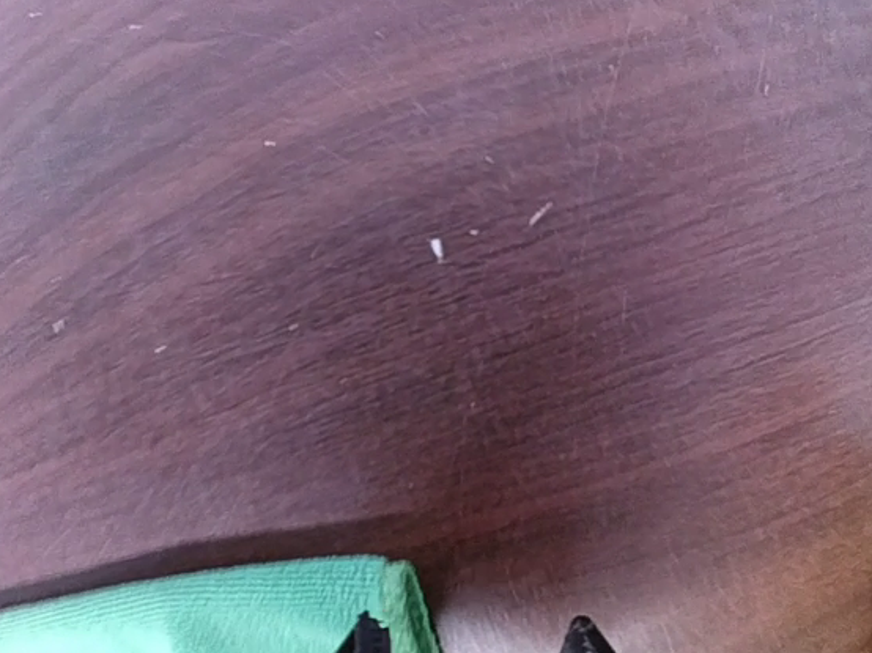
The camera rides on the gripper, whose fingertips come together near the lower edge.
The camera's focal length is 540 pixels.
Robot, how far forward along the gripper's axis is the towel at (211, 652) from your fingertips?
0.7 centimetres.
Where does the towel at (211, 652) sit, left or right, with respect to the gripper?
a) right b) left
b
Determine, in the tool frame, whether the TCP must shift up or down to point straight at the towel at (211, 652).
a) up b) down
b
